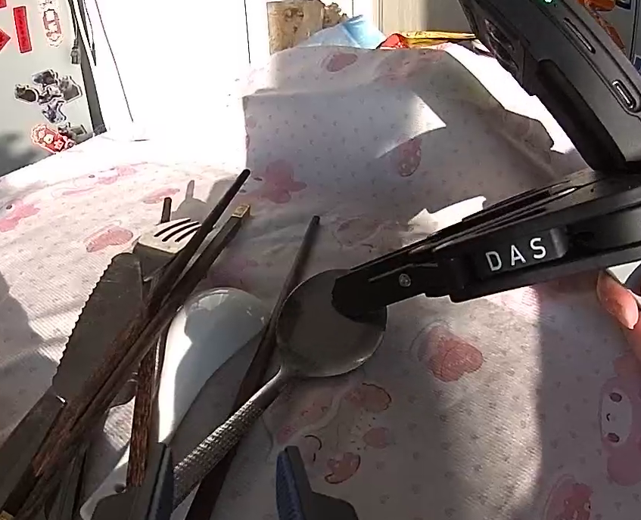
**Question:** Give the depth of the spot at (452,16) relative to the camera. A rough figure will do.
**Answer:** ~125 cm

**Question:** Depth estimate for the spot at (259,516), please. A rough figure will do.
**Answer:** ~14 cm

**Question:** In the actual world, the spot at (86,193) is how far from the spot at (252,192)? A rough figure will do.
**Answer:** ~14 cm

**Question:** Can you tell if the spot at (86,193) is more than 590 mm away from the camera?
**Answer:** No

